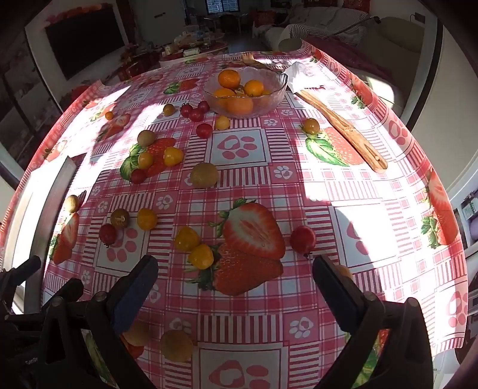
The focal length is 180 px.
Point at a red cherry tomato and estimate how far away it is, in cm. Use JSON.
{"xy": [302, 238], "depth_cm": 13.8}
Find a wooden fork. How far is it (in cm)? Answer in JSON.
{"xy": [344, 129], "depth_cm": 20.6}
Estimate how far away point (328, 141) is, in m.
0.210
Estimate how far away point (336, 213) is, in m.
0.159
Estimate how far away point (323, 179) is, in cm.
17.9
